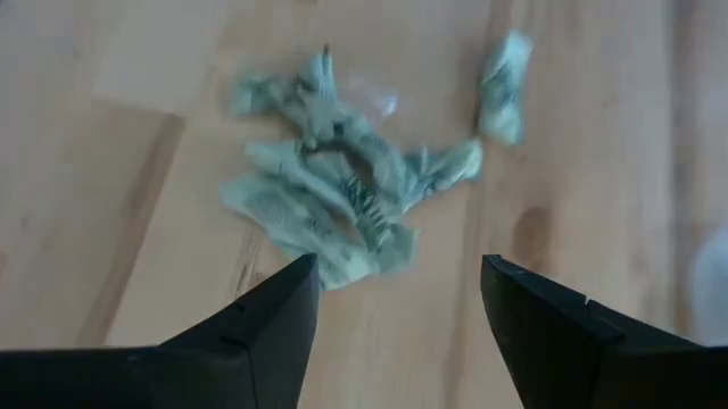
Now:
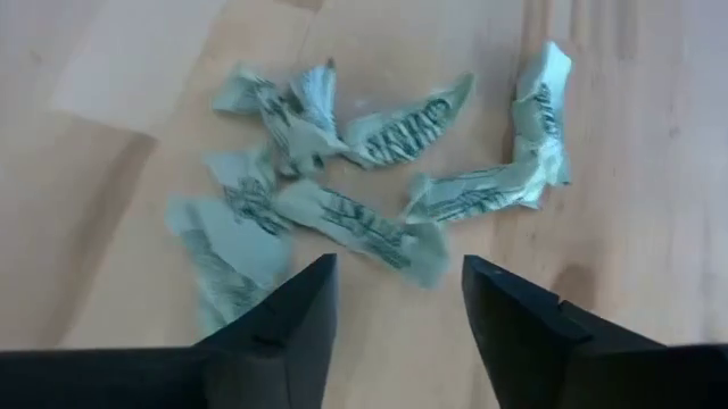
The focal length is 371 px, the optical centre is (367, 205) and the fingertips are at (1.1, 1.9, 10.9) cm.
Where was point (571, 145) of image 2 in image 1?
[527, 110]
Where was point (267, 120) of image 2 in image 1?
[284, 110]
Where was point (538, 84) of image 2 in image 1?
[498, 67]
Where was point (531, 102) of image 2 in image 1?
[492, 82]
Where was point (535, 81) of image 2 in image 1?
[496, 64]
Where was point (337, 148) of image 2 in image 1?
[348, 115]
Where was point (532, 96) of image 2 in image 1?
[493, 77]
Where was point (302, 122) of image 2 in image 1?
[315, 98]
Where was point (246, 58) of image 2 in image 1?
[253, 53]
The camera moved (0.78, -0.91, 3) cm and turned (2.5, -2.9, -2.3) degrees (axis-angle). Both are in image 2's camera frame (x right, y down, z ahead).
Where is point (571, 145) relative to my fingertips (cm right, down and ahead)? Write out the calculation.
Same point in image 1: (527, 110)
Lens distortion: small
With the camera's turn undone = (527, 110) rotated by (-2.5, 2.9, 2.3) degrees = (552, 132)
Shift in x = 552 − 571 = -19 px
Pixels from centre = 552 − 367 = 185 px
Depth = (focal length × move right − pixels from centre × move ahead) ÷ shift = (371 × 0.78 − 185 × 3) ÷ (-19) = (289.38 − 555) ÷ (-19) = -265.62 ÷ (-19) = 14.0 cm
Right of the camera = (x − centre x) × depth ÷ focal length = (571 − 367) × 14.0 ÷ 371 = 7.7 cm
Down from the camera = (y − centre y) × depth ÷ focal length = (145 − 205) × 14.0 ÷ 371 = -2.3 cm
Offset = (right, down, depth) − fingertips = (7.7, -2.3, 14.0) − (1.1, 1.9, 10.9) = (6.6, -4.2, 3.1) cm
Would the fingertips close on that exact spot? no
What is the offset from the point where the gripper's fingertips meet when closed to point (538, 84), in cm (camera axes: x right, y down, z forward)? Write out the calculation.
Same point in image 1: (498, 67)
Lens distortion: small, but there's too little parallax to triangulate reliably
Depth ≈ 14.0 cm
Right of the camera = (x − centre x) × depth ÷ focal length = (538 − 367) × 14.0 ÷ 371 = 6.5 cm
Down from the camera = (y − centre y) × depth ÷ focal length = (84 − 205) × 14.0 ÷ 371 = -4.6 cm
Offset = (right, down, depth) − fingertips = (6.5, -4.6, 14.0) − (1.1, 1.9, 10.9) = (5.4, -6.5, 3.1) cm
Would the fingertips close on that exact spot? no
